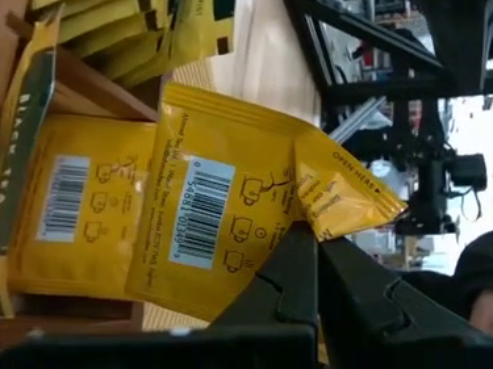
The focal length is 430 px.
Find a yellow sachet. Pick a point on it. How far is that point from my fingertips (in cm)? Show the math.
Where the fingertips would meet: at (320, 244), depth ≈ 11.0 cm
Yellow sachet: at (76, 229), depth ≈ 14.5 cm
Forward = object depth − fingertip depth = 14.5 − 11.0 = 3.5 cm
Right of the fingertips ≈ -8.0 cm
Down from the fingertips ≈ 0.1 cm
Straight-line distance = √(forward² + right² + down²) = √(3.5² + (-8.0)² + 0.1²) = 8.7 cm
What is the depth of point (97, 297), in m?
0.145
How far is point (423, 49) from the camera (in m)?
0.607
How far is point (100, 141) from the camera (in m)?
0.155
